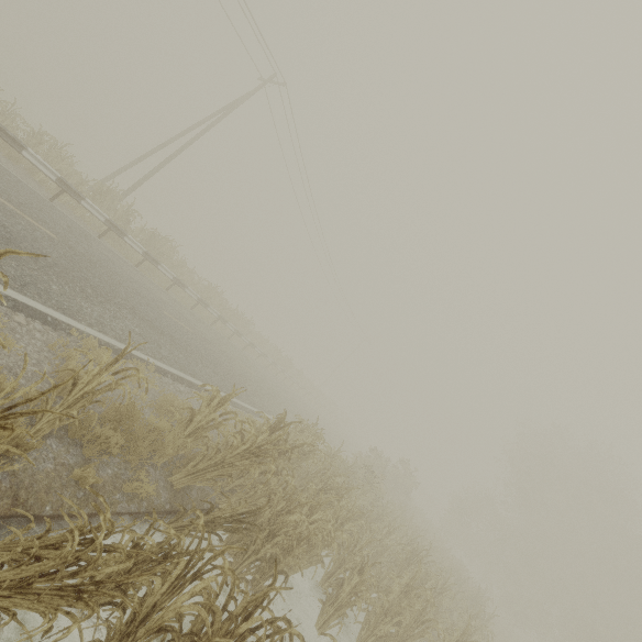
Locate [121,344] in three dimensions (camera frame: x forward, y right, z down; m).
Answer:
(7.50, -4.23, 0.51)

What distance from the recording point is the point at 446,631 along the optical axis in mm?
8704

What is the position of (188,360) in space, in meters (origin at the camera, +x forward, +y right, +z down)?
(10.62, -3.99, 1.19)

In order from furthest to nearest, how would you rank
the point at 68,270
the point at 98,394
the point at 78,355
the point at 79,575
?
the point at 68,270 → the point at 78,355 → the point at 98,394 → the point at 79,575

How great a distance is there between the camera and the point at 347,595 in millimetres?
6362

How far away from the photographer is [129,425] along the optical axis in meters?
4.70

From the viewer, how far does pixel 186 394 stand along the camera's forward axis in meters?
8.99

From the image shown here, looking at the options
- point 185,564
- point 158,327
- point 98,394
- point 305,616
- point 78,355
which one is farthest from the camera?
point 158,327

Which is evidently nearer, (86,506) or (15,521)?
(15,521)

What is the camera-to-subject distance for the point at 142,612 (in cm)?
322

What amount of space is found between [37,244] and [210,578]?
7.67 meters

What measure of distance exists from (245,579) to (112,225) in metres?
12.8

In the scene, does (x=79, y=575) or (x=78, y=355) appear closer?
(x=79, y=575)

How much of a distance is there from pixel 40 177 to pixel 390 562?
17.3 metres

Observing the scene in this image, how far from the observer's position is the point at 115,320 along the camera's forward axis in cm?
811

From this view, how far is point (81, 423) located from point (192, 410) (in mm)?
1588

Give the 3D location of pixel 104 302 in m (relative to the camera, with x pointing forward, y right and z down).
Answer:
(8.29, -5.06, -0.42)

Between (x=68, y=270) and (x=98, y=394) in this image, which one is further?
(x=68, y=270)

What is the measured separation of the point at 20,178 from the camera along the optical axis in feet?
34.4

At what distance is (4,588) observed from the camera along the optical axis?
2.73 m

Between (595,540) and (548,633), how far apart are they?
320 inches
